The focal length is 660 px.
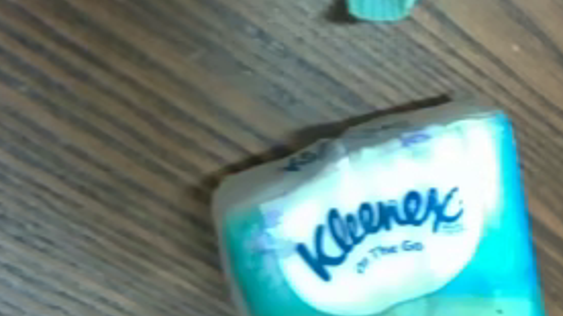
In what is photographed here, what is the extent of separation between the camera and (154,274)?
0.127 metres

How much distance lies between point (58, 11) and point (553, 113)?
0.096 m

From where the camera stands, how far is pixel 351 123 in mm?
127

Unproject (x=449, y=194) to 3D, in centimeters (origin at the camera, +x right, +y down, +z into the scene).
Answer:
(2.7, 0.6, 10.5)

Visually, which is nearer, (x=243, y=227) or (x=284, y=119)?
(x=243, y=227)

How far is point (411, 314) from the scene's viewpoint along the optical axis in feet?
0.349

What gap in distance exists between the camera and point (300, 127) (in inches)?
4.96

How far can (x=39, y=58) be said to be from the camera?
117 mm

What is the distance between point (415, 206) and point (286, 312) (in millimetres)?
27

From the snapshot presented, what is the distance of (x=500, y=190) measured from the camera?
10.7 cm

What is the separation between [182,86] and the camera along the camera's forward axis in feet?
0.398

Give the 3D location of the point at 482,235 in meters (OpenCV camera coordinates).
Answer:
(0.034, 0.013, 0.107)

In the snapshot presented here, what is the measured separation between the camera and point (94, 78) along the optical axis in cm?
11.9

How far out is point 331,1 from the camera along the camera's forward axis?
12.2 centimetres

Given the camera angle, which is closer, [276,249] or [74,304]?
[276,249]

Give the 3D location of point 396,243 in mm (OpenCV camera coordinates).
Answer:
(19, 14, 104)

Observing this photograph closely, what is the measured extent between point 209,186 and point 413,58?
0.150 ft

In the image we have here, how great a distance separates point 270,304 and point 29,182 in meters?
0.048

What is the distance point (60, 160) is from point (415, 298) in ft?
0.217

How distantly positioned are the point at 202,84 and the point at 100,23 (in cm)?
2.0
